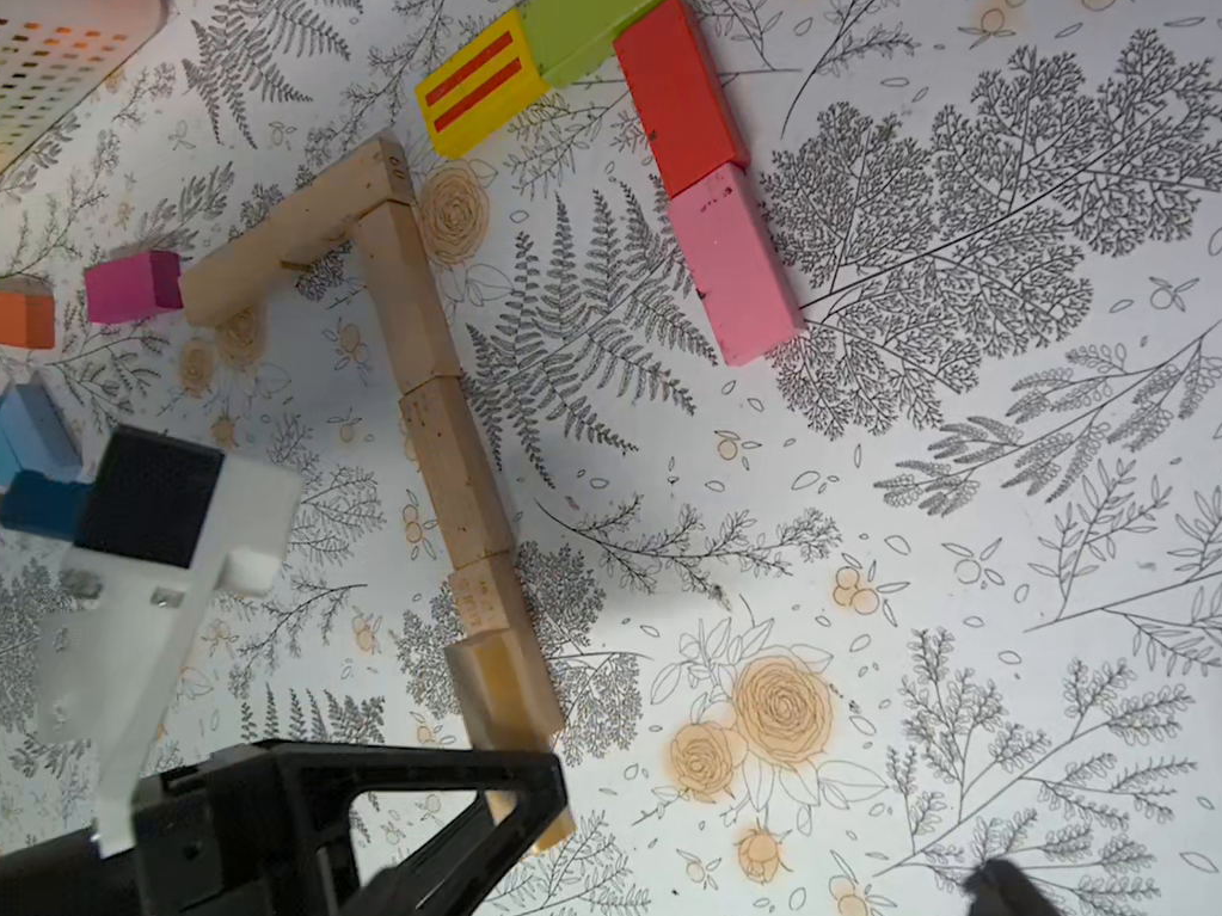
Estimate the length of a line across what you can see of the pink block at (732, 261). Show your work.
Real span ≈ 6.2 cm
Edges: (700, 180), (768, 351)
Apparent span = √((768 - 700)² + (351 - 180)²) = 184 px
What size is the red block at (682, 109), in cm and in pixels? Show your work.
Real span ≈ 5.9 cm
Edges: (646, 16), (708, 174)
Apparent span = √((708 - 646)² + (174 - 16)²) = 170 px
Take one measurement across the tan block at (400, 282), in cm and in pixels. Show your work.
Real span ≈ 7.6 cm
Edges: (377, 205), (429, 379)
Apparent span = √((429 - 377)² + (379 - 205)²) = 182 px
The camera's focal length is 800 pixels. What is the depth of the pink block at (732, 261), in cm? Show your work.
Depth = focal length · real span / apparent span = 800 · 6.2 / 184 = 27.0 cm
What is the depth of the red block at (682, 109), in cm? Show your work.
Depth = focal length · real span / apparent span = 800 · 5.9 / 170 = 27.8 cm
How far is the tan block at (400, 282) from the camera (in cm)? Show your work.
Depth = focal length · real span / apparent span = 800 · 7.6 / 182 = 33.4 cm
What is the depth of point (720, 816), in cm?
31.5
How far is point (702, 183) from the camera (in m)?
0.28
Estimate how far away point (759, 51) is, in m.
0.29
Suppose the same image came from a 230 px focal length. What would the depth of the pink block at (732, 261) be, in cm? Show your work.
Depth = focal length · real span / apparent span = 230 · 6.2 / 184 = 7.8 cm
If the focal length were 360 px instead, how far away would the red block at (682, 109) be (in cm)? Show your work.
Depth = focal length · real span / apparent span = 360 · 5.9 / 170 = 12.5 cm
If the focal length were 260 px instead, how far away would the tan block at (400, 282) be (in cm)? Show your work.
Depth = focal length · real span / apparent span = 260 · 7.6 / 182 = 10.9 cm
